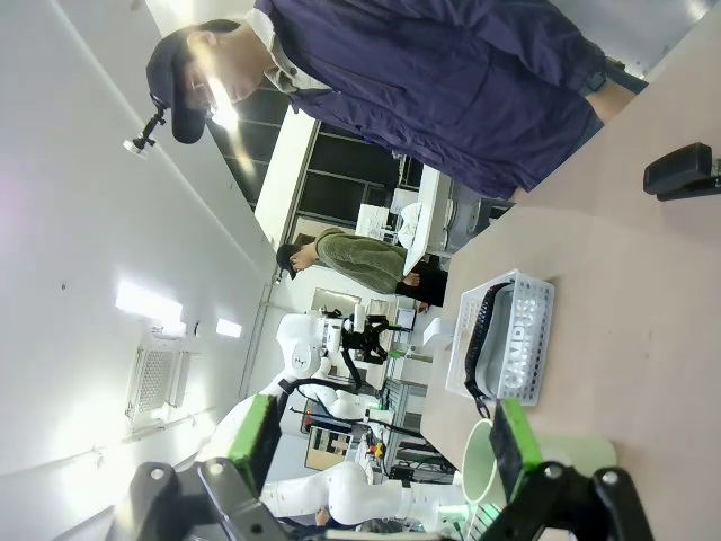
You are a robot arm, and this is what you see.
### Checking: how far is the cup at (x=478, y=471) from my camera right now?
38.0 centimeters

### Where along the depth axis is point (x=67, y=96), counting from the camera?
142.9 centimeters

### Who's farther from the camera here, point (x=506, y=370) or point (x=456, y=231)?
point (x=456, y=231)

